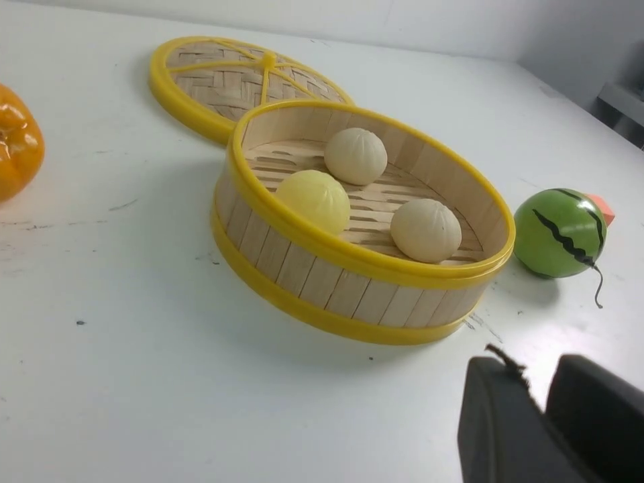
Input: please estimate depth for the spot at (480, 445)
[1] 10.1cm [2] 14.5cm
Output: 1
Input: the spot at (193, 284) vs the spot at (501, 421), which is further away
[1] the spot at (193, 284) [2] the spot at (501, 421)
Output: 1
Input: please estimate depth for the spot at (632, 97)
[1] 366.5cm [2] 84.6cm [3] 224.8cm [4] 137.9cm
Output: 4
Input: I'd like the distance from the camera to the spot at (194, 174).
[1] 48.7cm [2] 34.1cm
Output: 1
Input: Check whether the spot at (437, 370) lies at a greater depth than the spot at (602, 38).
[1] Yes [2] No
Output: 2
